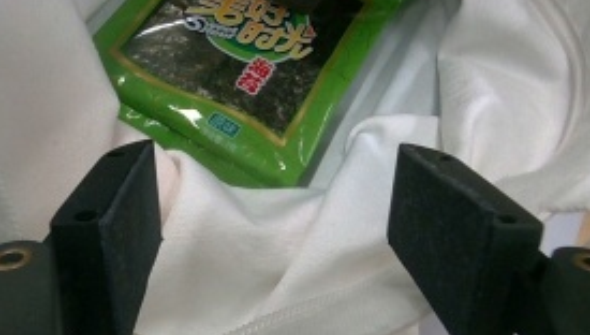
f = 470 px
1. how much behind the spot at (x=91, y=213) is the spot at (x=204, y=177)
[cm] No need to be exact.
8 centimeters
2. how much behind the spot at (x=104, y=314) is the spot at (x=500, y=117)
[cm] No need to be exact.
11 centimeters
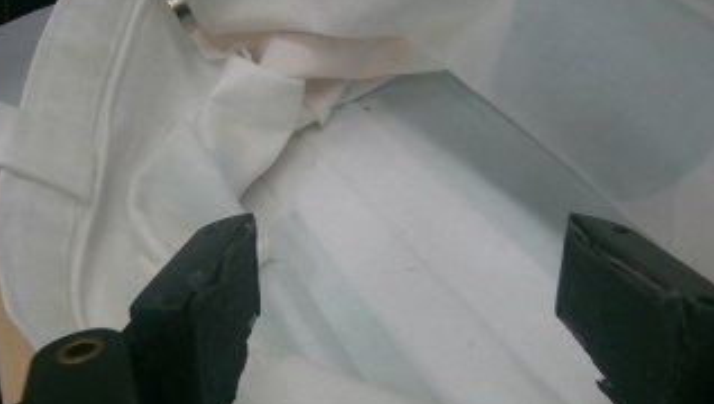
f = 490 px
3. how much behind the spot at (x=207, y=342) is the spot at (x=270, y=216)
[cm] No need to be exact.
17 centimeters
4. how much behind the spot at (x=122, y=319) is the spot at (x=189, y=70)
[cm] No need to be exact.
10 centimeters
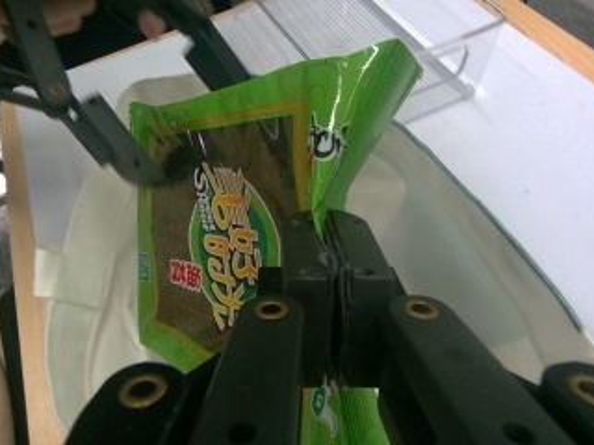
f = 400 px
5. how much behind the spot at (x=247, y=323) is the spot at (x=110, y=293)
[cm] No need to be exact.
17 centimeters
